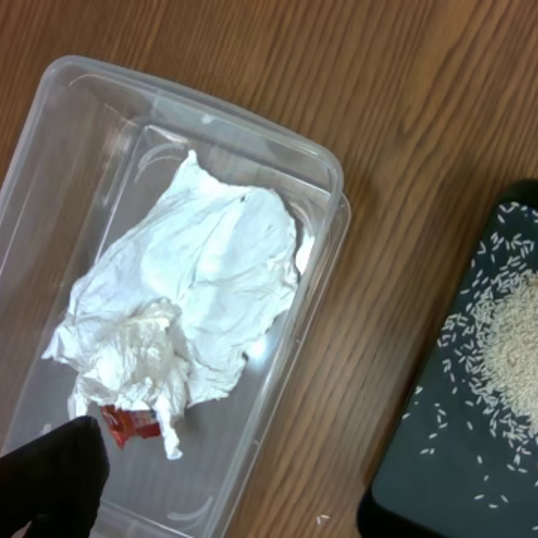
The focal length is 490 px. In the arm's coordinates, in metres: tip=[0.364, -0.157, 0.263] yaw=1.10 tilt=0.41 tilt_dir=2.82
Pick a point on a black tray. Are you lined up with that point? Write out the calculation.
Black tray: at (420, 502)
Going straight down, the gripper lands at: (361, 305)
Offset right in the image ≈ 0.045 m
Offset up in the image ≈ -0.149 m
Image right, in the arm's axes = (cos(yaw), sin(yaw)) = (cos(1.10), sin(1.10)) = (0.454, 0.891)
Image up, in the arm's axes = (-sin(yaw), cos(yaw)) = (-0.891, 0.454)
Move = offset right × image right + offset up × image up = 0.045 × (0.454, 0.891) + (-0.149) × (-0.891, 0.454) = (0.153, -0.028) m
Target = tip + move = (0.364, -0.157) + (0.153, -0.028) = (0.517, -0.185) m
Distance to move = √(0.153² + (-0.028)²) = 0.156 m
Lined up (within 0.02 m)? 0.156 ≥ 0.02, so no
